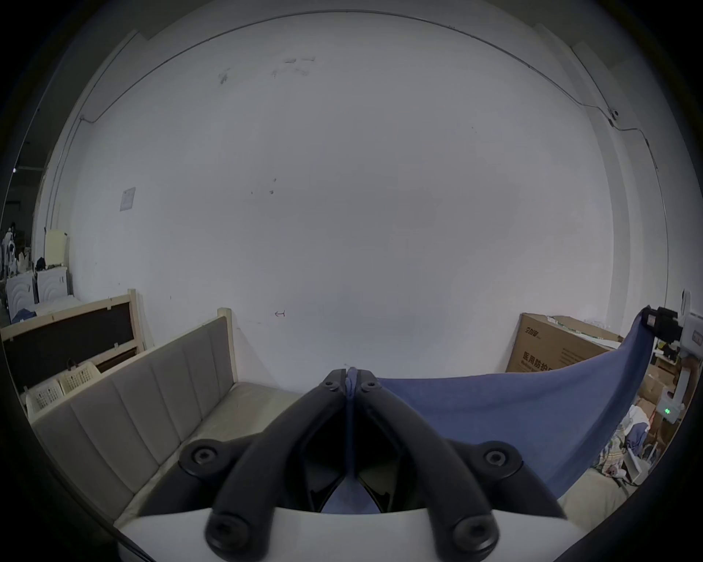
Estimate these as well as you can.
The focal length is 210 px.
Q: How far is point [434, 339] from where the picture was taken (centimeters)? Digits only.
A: 87.7
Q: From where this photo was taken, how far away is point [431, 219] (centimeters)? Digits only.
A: 81.4
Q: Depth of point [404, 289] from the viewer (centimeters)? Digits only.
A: 85.4
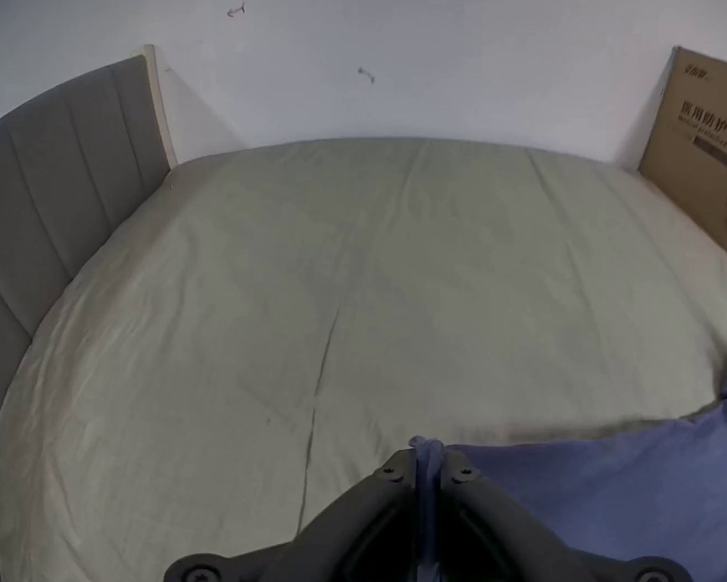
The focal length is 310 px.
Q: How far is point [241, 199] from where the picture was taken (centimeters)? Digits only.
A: 56.2
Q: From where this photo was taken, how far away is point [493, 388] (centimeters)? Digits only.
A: 24.8
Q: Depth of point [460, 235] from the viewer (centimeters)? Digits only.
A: 42.0
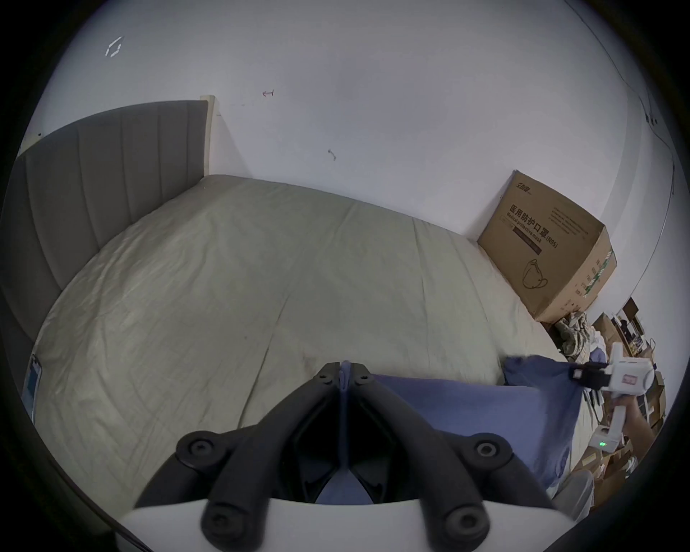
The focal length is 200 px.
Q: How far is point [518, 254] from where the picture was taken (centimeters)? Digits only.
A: 72.9
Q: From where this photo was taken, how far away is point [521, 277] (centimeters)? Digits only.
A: 69.6
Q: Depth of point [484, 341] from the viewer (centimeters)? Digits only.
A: 40.8
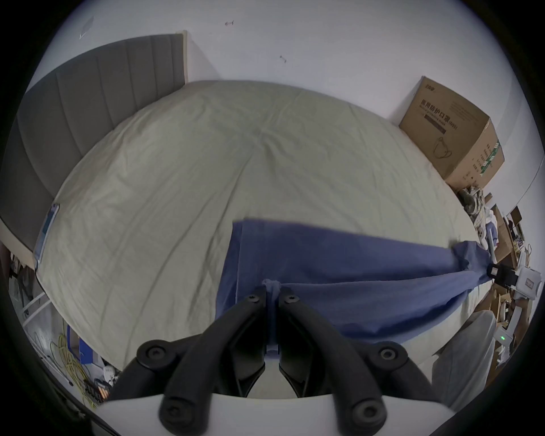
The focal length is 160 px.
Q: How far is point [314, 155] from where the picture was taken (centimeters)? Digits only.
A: 30.6
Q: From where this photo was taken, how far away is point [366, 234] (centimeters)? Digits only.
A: 21.6
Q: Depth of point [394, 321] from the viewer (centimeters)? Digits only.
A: 13.9
